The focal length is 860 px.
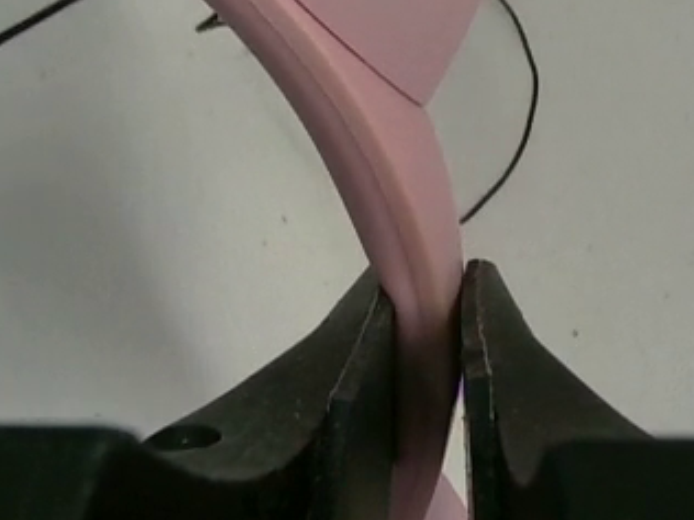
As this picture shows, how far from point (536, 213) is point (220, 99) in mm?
162

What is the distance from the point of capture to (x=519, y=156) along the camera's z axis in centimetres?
42.2

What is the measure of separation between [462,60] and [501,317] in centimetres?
32.6

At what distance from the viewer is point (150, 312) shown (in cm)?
39.8

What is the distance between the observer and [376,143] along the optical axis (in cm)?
11.3

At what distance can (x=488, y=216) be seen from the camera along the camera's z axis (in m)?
0.42

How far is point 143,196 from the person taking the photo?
40.1 cm

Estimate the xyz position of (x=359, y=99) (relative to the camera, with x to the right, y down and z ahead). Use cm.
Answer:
(0.2, -2.1, 11.1)

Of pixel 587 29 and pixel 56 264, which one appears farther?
pixel 587 29

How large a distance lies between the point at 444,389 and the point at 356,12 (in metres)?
0.06

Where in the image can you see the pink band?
(345, 62)

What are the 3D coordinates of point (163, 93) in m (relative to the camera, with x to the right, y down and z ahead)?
(-0.083, -0.077, 0.404)

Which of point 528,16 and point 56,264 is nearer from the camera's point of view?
point 56,264

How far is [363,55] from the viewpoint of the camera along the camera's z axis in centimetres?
11.2

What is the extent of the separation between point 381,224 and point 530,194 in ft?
1.04

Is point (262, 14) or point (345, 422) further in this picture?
point (262, 14)

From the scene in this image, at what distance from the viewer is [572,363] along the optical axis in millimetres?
417

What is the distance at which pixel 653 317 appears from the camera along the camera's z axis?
1.389 ft
